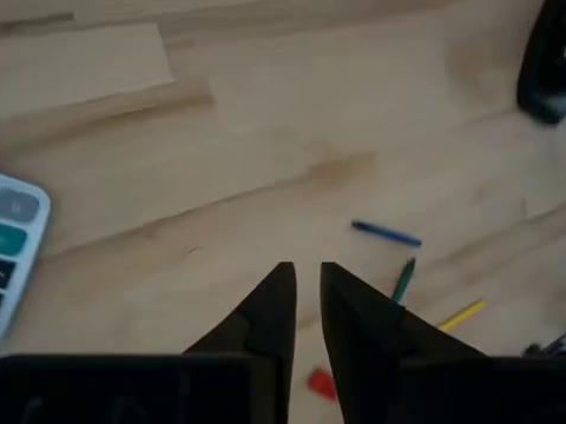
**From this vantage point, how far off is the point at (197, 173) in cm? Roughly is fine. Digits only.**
29

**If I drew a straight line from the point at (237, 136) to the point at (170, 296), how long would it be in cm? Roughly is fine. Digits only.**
14

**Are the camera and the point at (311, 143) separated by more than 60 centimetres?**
no

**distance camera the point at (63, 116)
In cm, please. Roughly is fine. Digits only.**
25

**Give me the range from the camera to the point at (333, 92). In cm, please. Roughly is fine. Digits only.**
33

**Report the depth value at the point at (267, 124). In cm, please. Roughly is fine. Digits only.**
31

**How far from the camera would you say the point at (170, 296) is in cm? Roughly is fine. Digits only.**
30

